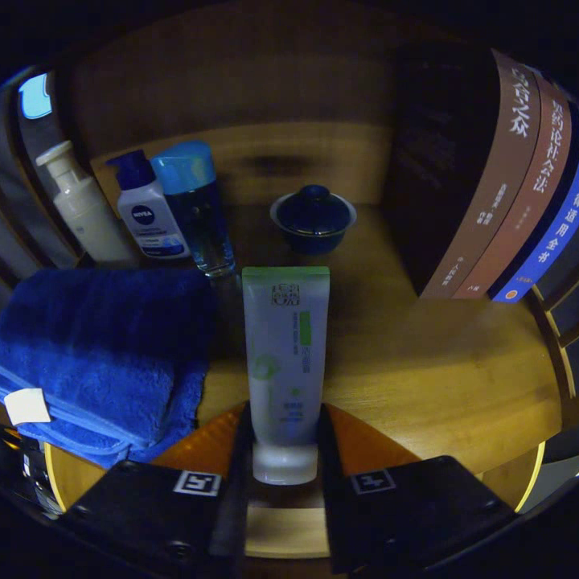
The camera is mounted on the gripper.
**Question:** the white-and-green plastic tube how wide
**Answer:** about 1.3 in

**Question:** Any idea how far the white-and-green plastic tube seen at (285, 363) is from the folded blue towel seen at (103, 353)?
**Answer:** about 4.4 in

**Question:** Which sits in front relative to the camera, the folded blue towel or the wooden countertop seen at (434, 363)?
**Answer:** the folded blue towel

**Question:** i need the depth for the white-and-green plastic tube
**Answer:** about 4.2 in

